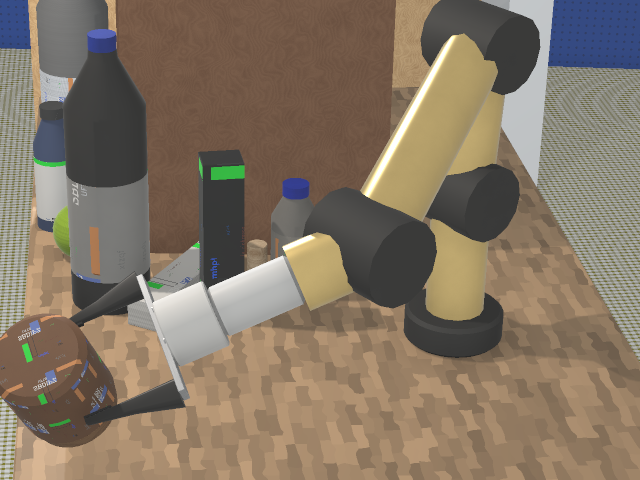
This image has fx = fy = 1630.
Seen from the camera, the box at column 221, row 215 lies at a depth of 1.74 metres.
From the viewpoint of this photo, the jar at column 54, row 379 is 1.37 metres away.
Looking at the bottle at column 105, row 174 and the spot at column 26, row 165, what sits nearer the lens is the bottle at column 105, row 174.
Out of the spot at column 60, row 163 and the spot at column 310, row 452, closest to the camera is the spot at column 310, row 452.
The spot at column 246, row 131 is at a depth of 1.87 metres.
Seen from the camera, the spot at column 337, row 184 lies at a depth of 1.90 metres.
